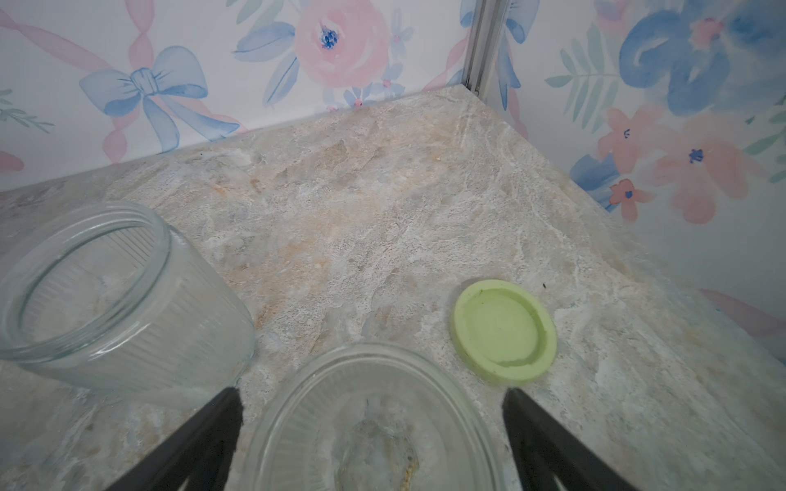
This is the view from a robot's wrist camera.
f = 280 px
The lateral offset of the lid at 503,334 from the gripper fingertips is 10 cm right.
Your fingertips get to the jar at 124,318 if you move the hand 11 cm left, 1 cm up and 3 cm forward.
The along-axis distance from the fingertips to the lid at 503,334 works out to 11 cm.
